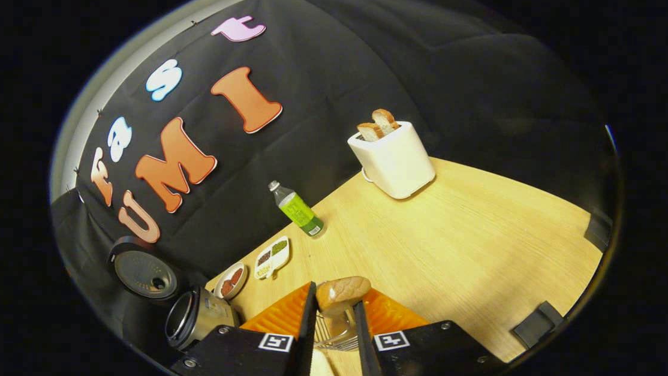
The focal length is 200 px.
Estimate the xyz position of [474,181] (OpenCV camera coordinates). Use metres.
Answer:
(0.305, -0.021, 0.335)

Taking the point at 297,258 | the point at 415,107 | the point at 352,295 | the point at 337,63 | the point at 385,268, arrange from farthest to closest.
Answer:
the point at 415,107 > the point at 337,63 > the point at 297,258 > the point at 385,268 > the point at 352,295

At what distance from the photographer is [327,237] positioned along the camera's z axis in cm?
52.7

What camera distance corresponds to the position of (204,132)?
0.591m

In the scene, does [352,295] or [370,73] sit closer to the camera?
[352,295]

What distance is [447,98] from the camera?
553mm

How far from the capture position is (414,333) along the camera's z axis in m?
0.059

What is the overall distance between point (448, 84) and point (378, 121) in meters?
0.404

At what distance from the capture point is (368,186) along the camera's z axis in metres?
0.634

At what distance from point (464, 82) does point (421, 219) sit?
55.7 centimetres

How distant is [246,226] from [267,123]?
0.495 metres

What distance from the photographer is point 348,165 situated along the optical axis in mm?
778

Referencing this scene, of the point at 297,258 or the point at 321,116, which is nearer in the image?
the point at 297,258

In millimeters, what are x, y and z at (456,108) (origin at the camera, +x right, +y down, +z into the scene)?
(459, -348, 557)

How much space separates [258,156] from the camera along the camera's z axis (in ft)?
2.242

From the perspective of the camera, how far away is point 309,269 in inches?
17.71

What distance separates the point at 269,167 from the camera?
27.90 inches

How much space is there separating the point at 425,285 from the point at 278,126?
2.295ft

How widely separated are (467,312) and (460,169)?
0.367m

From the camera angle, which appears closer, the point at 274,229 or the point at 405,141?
the point at 405,141

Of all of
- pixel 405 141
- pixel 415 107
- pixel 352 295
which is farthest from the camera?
pixel 415 107

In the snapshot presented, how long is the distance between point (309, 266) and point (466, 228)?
38.2 centimetres

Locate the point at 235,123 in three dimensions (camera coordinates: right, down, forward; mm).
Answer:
(-365, -279, 619)
